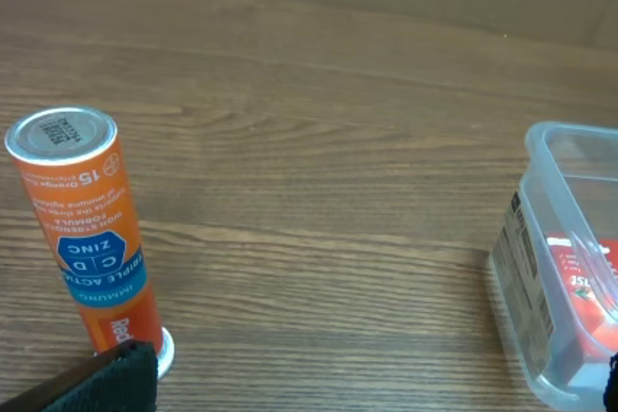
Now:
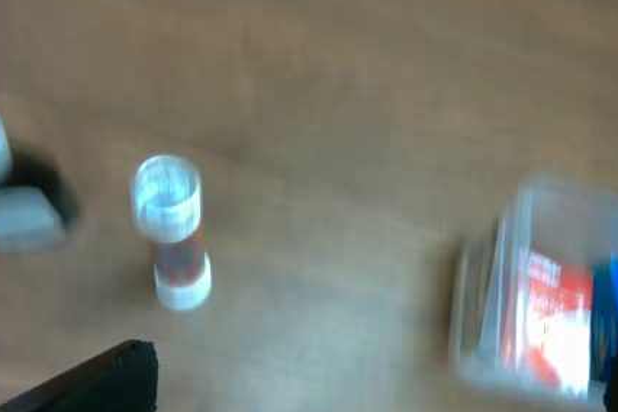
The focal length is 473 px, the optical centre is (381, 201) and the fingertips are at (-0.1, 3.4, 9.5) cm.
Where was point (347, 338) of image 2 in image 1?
[375, 390]
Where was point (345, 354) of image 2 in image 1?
[379, 411]
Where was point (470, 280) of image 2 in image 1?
[509, 285]
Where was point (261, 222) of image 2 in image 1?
[231, 277]
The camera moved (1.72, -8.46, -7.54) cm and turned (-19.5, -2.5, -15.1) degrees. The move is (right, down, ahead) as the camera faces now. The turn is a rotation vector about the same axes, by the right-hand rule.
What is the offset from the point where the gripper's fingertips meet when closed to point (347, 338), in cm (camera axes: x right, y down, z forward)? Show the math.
Same point in image 1: (375, 390)
Lens distortion: small
With the camera's turn undone = (375, 390) rotated by (19.5, 2.5, 15.1) degrees = (370, 217)
Shift in y = 217 - 338 = -121 px
Pixels from centre = 217 - 201 = 16 px
Depth = (focal length × move down - pixels from centre × move ahead) / shift = (473 × (-8.46) - 16 × (-7.54)) / (-121) = (-4001.58 - (-120.64)) / (-121) = -3880.94 / (-121) = 32.1 cm
Right of the camera = (x - centre x) × depth / focal length = (347 - 381) × 32.1 / 473 = -2.3 cm
Down from the camera = (y - centre y) × depth / focal length = (338 - 201) × 32.1 / 473 = 9.3 cm
Offset = (right, down, depth) - fingertips = (-2.3, 9.3, 32.1) - (-0.1, 3.4, 9.5) = (-2.2, 5.9, 22.6) cm
If I closed now, would that point be between the fingertips? no
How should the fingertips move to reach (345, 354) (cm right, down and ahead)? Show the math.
Same point in image 1: (379, 411)
Lens distortion: small
With the camera's turn undone = (379, 411) rotated by (19.5, 2.5, 15.1) degrees = (369, 235)
Shift in y = 235 - 354 = -119 px
Pixels from centre = 235 - 201 = 34 px
Depth = (focal length × move down - pixels from centre × move ahead) / shift = (473 × (-8.46) - 34 × (-7.54)) / (-119) = (-4001.58 - (-256.36)) / (-119) = -3745.22 / (-119) = 31.5 cm
Right of the camera = (x - centre x) × depth / focal length = (345 - 381) × 31.5 / 473 = -2.4 cm
Down from the camera = (y - centre y) × depth / focal length = (354 - 201) × 31.5 / 473 = 10.2 cm
Offset = (right, down, depth) - fingertips = (-2.4, 10.2, 31.5) - (-0.1, 3.4, 9.5) = (-2.3, 6.8, 22.0) cm
If I closed now, would that point be between the fingertips? no
